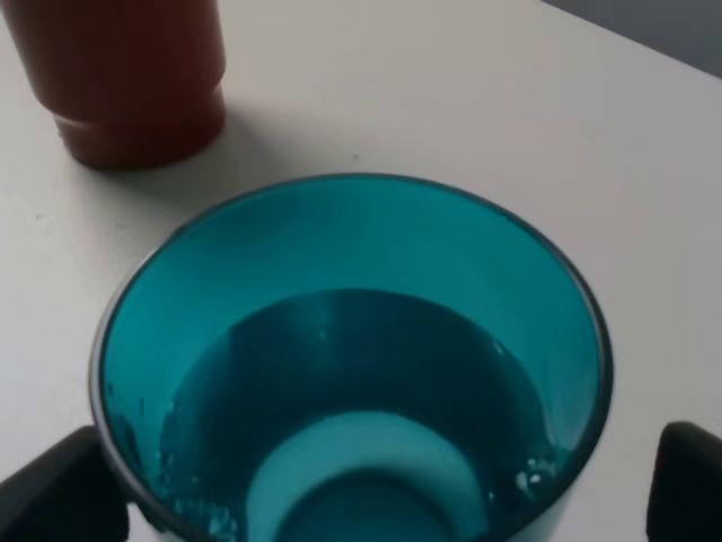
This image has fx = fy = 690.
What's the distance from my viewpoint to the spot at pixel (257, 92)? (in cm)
33.3 centimetres
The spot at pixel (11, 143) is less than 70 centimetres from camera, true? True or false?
True
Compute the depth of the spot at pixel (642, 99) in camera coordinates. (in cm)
31.8 centimetres
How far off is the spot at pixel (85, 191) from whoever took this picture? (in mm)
281 millimetres
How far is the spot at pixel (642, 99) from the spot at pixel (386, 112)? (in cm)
11.7 centimetres
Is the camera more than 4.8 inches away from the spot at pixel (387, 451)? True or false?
True
